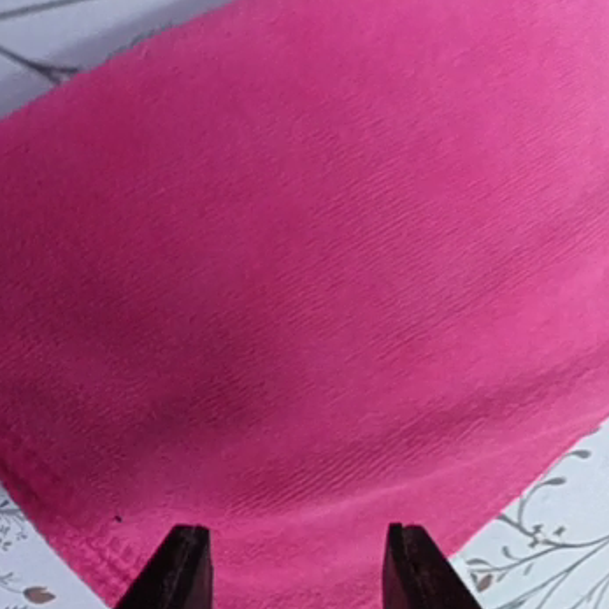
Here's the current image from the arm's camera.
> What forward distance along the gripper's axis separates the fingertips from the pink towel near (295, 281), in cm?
about 4.8 cm
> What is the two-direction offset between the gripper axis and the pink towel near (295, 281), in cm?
left: 0.1 cm, up: 2.7 cm
